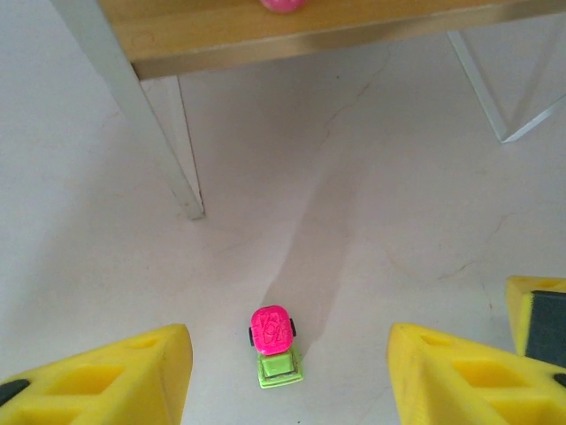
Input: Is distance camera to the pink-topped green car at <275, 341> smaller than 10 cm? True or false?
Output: False
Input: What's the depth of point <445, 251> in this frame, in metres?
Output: 0.278 m.
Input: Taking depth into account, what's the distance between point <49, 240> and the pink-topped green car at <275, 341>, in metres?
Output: About 0.186 m.
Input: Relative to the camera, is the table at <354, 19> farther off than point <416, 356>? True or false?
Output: True
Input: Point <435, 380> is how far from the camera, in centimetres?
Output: Estimated at 6.5 cm.
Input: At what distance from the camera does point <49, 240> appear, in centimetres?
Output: It's roughly 25.9 cm from the lens.
